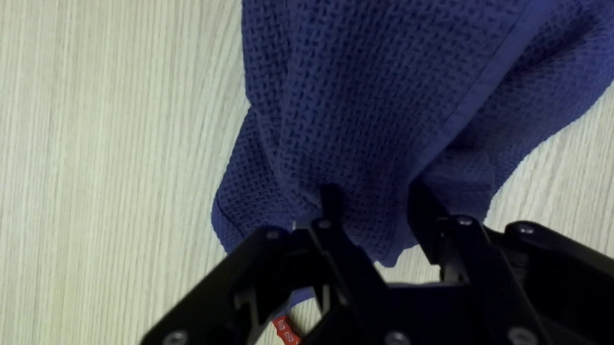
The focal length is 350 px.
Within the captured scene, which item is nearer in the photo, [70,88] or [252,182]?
[252,182]

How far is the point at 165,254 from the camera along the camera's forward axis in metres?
0.258

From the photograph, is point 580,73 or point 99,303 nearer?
point 580,73

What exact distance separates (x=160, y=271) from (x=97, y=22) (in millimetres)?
187

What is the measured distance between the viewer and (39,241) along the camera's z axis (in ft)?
0.916

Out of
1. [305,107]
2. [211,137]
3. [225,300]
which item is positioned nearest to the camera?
[225,300]

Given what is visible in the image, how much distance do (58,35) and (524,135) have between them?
316 millimetres

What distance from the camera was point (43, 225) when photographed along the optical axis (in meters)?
0.277

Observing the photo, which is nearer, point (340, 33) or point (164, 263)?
point (340, 33)

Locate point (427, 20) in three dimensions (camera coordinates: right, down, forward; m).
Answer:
(0.041, -0.053, 0.123)

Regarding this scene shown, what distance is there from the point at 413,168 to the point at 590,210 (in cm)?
13.5

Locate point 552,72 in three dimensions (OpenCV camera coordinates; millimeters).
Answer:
(105, -44, 152)

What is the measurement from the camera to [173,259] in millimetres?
257

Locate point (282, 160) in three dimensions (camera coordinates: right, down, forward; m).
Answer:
(-0.012, -0.006, 0.154)

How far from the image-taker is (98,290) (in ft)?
0.891

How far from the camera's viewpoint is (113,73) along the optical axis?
0.839 ft

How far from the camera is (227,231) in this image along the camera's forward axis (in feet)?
0.702

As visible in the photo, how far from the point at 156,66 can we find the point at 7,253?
0.200 meters

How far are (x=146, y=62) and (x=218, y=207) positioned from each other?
0.123 m

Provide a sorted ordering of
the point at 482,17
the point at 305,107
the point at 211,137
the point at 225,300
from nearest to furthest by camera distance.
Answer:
the point at 225,300 < the point at 482,17 < the point at 305,107 < the point at 211,137

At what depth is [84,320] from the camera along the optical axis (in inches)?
10.87

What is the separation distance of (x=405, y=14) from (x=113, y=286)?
0.274 metres

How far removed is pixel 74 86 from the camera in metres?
0.263
